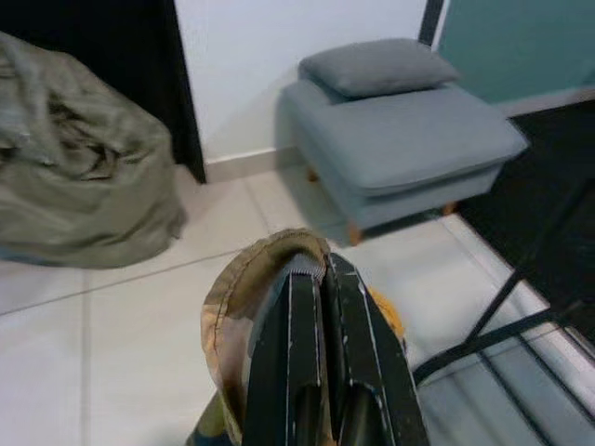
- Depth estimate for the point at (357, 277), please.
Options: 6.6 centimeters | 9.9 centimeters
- 9.9 centimeters
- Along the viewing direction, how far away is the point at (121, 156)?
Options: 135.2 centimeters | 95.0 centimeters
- 95.0 centimeters
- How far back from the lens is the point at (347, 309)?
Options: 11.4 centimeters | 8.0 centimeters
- 8.0 centimeters
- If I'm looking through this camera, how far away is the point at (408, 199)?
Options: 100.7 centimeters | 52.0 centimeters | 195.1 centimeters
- 100.7 centimeters
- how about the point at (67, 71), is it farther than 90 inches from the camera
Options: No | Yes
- No
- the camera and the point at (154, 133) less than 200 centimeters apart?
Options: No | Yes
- Yes
